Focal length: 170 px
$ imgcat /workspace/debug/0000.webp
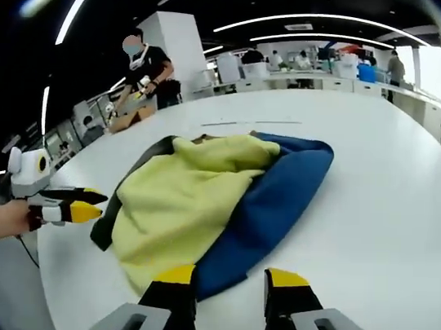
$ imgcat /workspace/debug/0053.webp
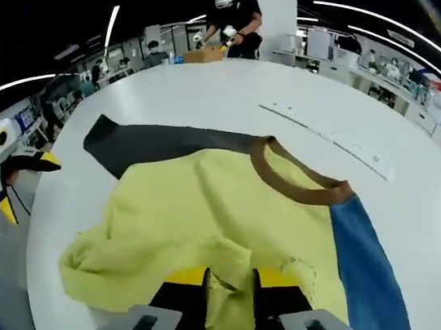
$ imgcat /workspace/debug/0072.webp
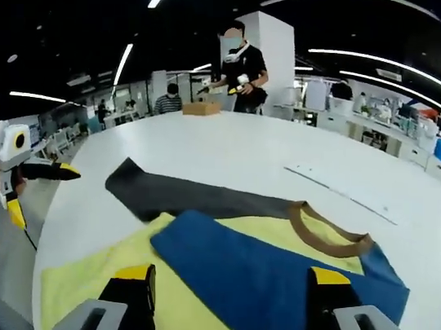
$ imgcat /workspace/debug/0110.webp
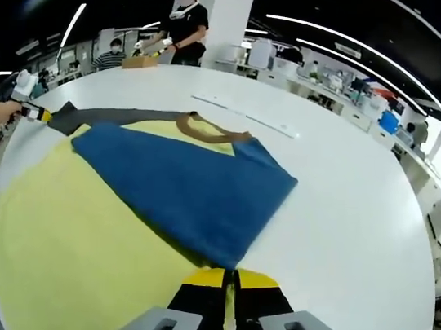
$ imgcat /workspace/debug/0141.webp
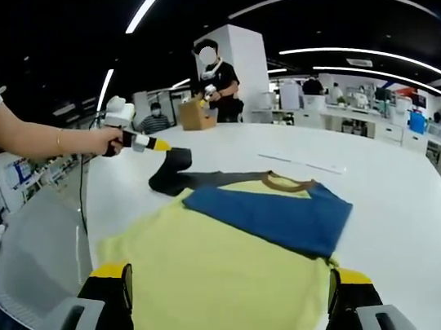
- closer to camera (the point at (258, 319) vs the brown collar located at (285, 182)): point at (258, 319)
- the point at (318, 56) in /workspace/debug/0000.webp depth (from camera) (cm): 418.9
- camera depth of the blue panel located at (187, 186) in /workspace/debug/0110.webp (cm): 17.5
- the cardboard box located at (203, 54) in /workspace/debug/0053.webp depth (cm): 94.0
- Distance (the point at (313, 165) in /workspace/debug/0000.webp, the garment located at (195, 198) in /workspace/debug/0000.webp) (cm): 12.4
